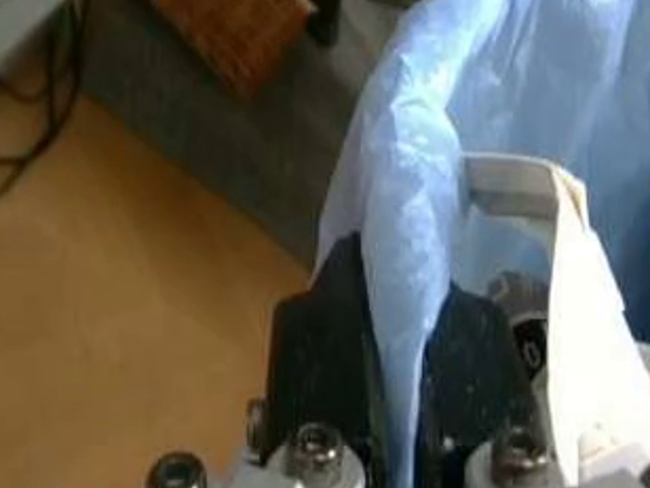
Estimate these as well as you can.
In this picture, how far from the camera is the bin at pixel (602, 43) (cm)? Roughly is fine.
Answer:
~15cm.
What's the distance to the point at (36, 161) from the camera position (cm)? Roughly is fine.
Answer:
~92cm.
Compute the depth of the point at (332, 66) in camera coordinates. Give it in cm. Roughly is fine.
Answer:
~126cm.
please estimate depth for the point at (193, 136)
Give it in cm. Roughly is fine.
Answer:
~104cm.
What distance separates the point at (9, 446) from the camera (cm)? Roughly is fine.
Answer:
~75cm.
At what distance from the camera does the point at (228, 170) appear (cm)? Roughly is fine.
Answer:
~107cm.
